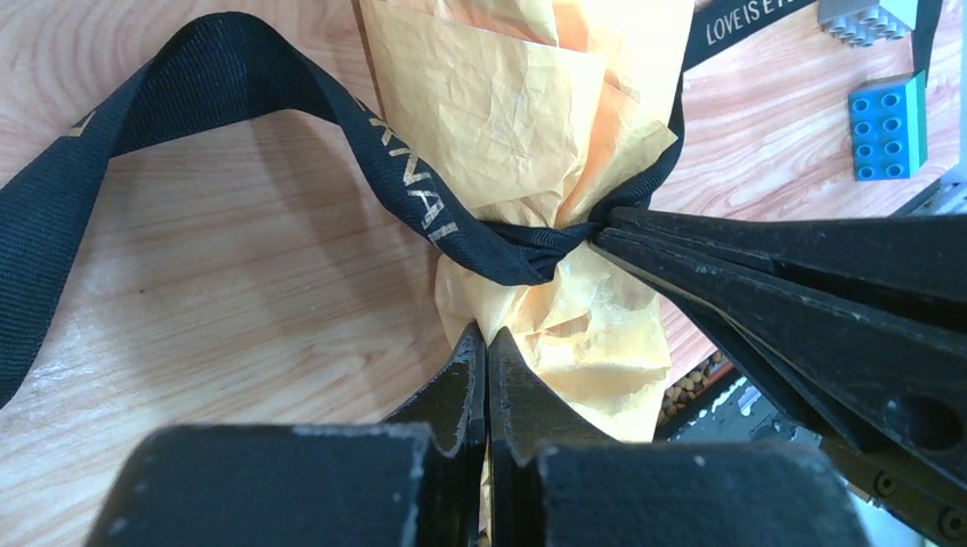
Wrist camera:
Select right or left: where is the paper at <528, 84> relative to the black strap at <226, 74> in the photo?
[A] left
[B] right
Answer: [B]
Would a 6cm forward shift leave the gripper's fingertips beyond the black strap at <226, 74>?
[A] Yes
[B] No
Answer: [A]
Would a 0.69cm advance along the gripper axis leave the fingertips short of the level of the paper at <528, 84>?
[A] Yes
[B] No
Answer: [A]
